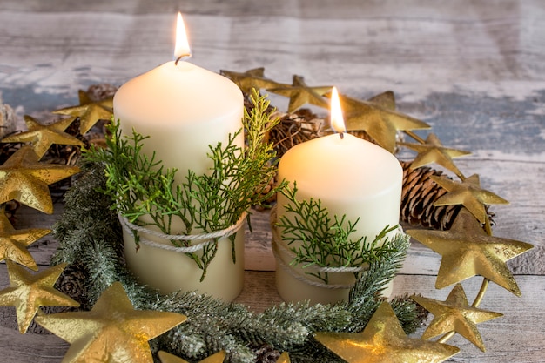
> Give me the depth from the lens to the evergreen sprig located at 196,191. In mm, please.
approximately 597 mm
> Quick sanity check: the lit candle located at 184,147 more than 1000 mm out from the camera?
no
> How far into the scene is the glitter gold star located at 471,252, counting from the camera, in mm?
approximately 622 mm
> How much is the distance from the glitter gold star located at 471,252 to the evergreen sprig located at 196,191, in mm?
approximately 163 mm
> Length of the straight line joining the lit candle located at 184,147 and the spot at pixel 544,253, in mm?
approximately 264 mm
